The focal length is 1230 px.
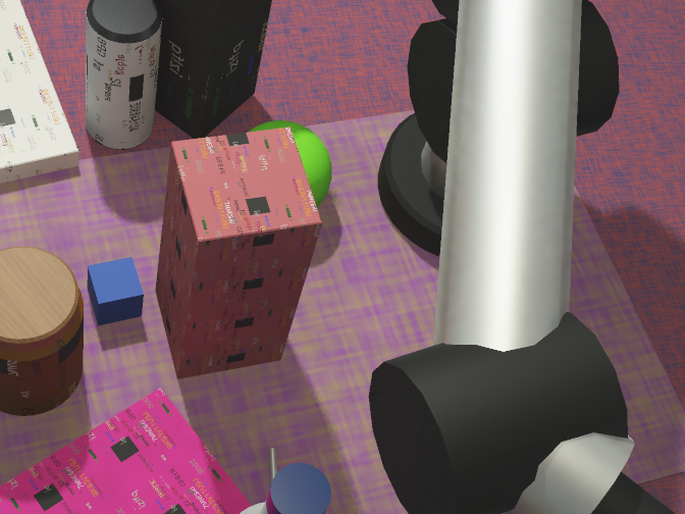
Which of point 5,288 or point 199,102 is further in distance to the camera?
point 199,102

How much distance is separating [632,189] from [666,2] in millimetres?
236

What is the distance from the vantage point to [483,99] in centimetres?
74.7

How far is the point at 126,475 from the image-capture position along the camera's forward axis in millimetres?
811

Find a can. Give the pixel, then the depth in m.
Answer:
(121,70), 0.887 m

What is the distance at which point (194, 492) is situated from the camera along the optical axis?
81.4cm

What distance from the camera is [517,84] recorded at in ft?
2.44

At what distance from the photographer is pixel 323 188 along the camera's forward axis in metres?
0.93

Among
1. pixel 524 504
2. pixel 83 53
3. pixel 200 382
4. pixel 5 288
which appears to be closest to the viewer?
pixel 524 504

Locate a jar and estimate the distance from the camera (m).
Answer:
[23, 330], 0.755 m

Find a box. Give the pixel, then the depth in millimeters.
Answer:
(233, 249), 740 millimeters

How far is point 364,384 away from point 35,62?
0.36 m

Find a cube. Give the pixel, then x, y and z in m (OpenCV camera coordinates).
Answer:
(114, 291), at (-0.160, 0.024, 0.866)

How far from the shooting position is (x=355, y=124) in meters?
1.02

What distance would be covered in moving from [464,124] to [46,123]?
35.8 centimetres

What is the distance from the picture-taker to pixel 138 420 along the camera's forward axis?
833 mm

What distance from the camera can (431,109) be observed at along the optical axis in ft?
2.91

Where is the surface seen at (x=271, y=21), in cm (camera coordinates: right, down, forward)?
(-6.2, -20.4, 107.1)

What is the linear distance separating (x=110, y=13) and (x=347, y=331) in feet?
0.94

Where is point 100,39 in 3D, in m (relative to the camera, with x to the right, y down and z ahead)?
(-0.170, -0.153, 0.865)

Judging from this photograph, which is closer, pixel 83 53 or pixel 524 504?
pixel 524 504
